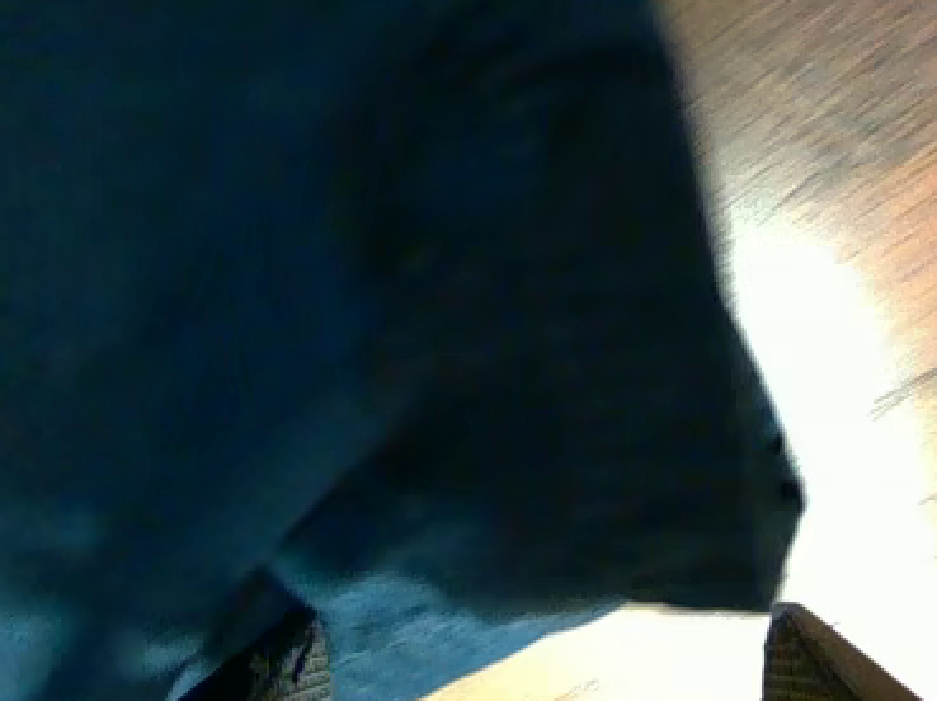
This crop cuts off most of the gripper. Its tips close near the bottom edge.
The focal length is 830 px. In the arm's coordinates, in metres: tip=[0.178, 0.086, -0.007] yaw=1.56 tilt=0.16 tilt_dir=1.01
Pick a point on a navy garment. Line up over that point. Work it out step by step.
Navy garment: pixel (234, 331)
Where the gripper would land: (531, 630)
Error right in the picture ≈ -0.027 m
Error up in the picture ≈ 0.043 m
Picture right, in the arm's axes = (cos(yaw), sin(yaw)) = (cos(1.56), sin(1.56)) = (0.011, 1.000)
Picture up, in the arm's axes = (-sin(yaw), cos(yaw)) = (-1.000, 0.011)
Move = error right × picture right + error up × picture up = -0.027 × (0.011, 1.000) + 0.043 × (-1.000, 0.011) = (-0.043, -0.027) m
New position = tip + move = (0.178, 0.086) + (-0.043, -0.027) = (0.135, 0.059) m
Length of the move = √((-0.043)² + (-0.027)²) = 0.051 m
Already lined up (within 0.02 m)? 0.051 ≥ 0.02, so no
